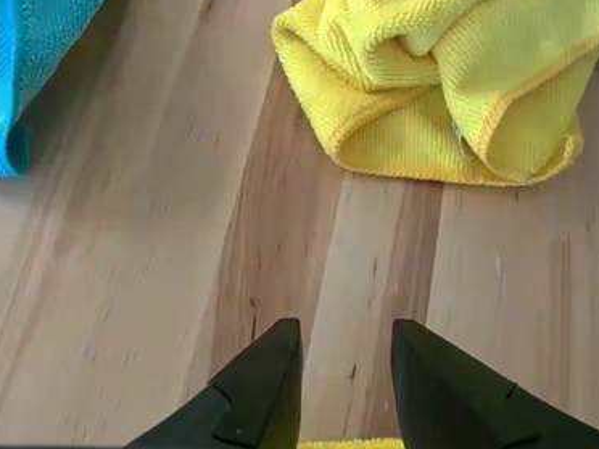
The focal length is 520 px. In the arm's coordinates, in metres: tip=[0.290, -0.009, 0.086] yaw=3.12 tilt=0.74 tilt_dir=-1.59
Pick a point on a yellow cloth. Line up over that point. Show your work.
Yellow cloth: at (424, 44)
Going straight down, the gripper lands at: (335, 403)
Offset right in the picture ≈ 0.037 m
Offset up in the picture ≈ 0.133 m
Picture right, in the arm's axes = (cos(yaw), sin(yaw)) = (cos(3.12), sin(3.12)) = (-1.000, 0.022)
Picture up, in the arm's axes = (-sin(yaw), cos(yaw)) = (-0.022, -1.000)
Move = offset right · picture right + offset up · picture up = 0.037 · (-1.000, 0.022) + 0.133 · (-0.022, -1.000) = (-0.040, -0.132) m
New position = tip + move = (0.290, -0.009) + (-0.040, -0.132) = (0.250, -0.141) m
Distance to move = √((-0.040)² + (-0.132)²) = 0.138 m
Lined up before moving (within 0.02 m)? 0.138 ≥ 0.02, so no
